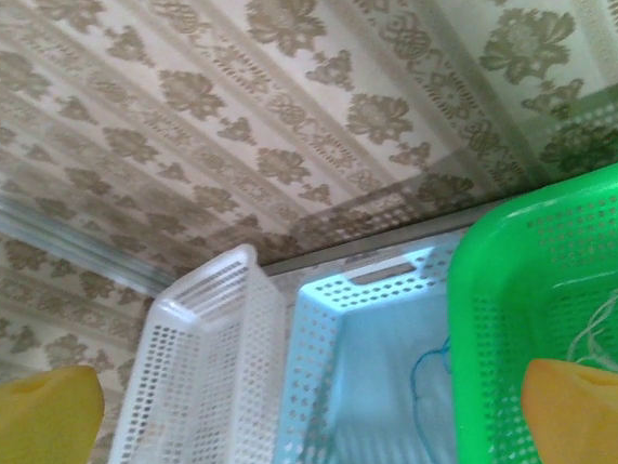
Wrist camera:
What depth does the camera see the surface at (324, 418) at? A rough figure will do. Say it as you would aloud. Answer: Four hundred sixty-three millimetres
Tell which is farther away: the surface at (218, 318) or the surface at (469, 254). Answer: The surface at (218, 318)
Seen from the camera, which is farther off, the surface at (127, 111) or the surface at (38, 427)? Answer: The surface at (127, 111)
Report the point-to-point distance between the surface at (127, 111) and the surface at (38, 427). A rough figure will do. Say it as you would aloud. Answer: Four hundred sixty-two millimetres
In this picture, how far from the camera is the surface at (9, 371)? A rough figure will do. Say it as you would aloud. Answer: Six hundred eighty-seven millimetres
